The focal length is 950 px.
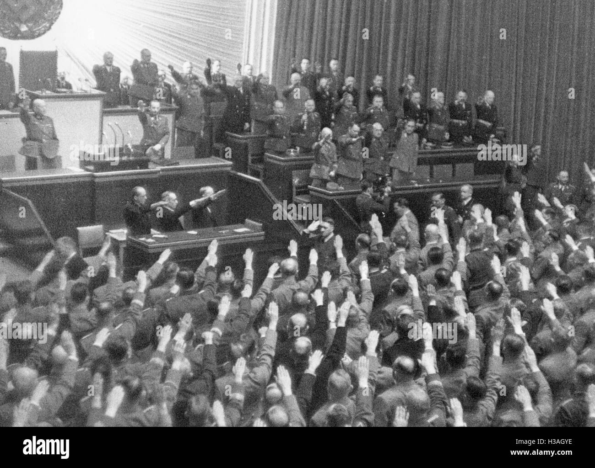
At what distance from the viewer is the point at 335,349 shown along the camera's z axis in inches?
237

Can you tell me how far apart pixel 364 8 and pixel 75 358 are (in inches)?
419

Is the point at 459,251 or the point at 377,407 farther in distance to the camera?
the point at 459,251

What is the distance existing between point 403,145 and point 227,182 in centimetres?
221

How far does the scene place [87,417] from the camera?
533 centimetres

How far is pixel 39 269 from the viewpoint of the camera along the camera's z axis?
23.4 ft

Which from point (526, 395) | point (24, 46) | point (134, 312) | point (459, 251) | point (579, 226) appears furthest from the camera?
point (24, 46)

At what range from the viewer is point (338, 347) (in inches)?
238

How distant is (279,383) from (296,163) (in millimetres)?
6242

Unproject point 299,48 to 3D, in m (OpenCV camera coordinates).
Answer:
(0.03, -3.04, 15.55)

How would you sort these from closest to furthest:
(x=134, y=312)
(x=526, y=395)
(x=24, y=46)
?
1. (x=526, y=395)
2. (x=134, y=312)
3. (x=24, y=46)

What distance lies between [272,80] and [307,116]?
162 inches

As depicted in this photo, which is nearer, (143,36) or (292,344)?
(292,344)

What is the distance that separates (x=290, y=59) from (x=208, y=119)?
3.65 meters

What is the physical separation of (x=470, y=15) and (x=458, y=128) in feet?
7.42

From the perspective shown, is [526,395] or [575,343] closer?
[526,395]

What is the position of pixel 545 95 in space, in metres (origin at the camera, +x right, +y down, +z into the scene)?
(3.53, -1.97, 13.57)

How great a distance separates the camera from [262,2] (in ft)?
51.8

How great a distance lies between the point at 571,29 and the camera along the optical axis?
13.2 meters

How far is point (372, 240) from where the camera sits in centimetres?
857

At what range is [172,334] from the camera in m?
6.56

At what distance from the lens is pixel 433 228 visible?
817cm

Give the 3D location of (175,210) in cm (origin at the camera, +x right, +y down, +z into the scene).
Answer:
(-120, -24, 935)
